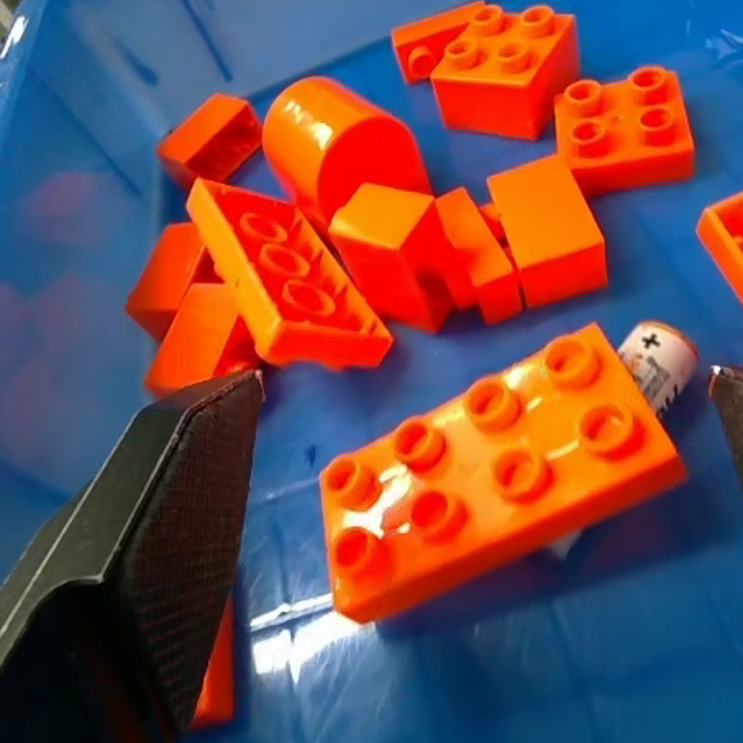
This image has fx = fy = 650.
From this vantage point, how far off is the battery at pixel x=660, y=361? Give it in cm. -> 11.9 cm.
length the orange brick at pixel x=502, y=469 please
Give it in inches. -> 2.4 in.
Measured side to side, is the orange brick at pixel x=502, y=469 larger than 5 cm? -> No.
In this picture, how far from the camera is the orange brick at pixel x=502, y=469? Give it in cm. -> 11.2 cm.
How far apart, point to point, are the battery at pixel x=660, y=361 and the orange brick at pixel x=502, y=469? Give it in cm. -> 3.6 cm.
